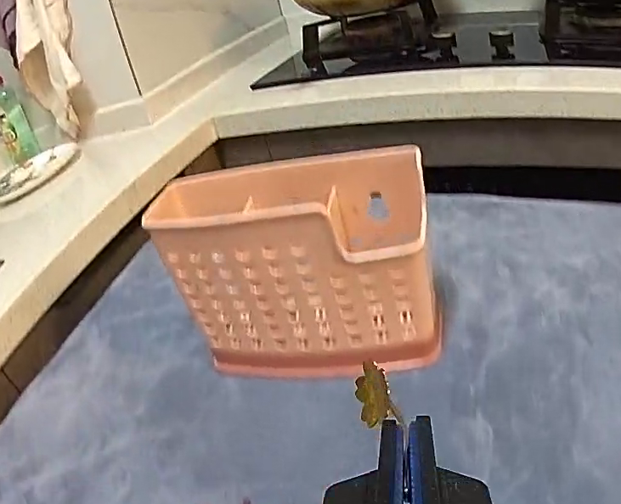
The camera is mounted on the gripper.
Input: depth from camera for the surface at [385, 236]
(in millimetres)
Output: 378 millimetres from the camera.
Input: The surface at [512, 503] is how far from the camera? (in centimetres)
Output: I'd say 26.5 centimetres.
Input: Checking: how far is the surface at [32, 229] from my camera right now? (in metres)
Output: 0.676 metres.
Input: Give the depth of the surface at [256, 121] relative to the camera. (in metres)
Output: Depth: 0.811 metres.
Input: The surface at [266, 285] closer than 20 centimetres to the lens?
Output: No.
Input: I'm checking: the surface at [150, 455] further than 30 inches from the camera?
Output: No.
